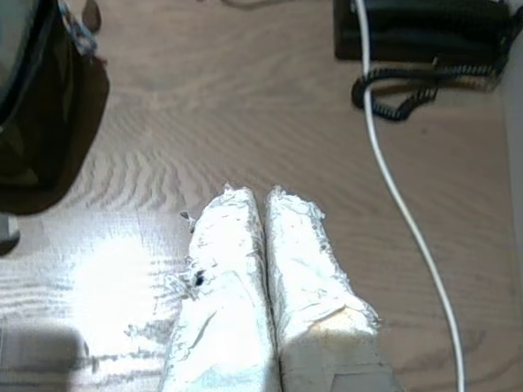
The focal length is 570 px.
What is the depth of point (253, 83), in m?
0.729
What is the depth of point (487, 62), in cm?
70.3
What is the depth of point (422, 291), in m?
0.666
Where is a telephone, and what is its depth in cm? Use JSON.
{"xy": [445, 26], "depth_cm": 67.9}
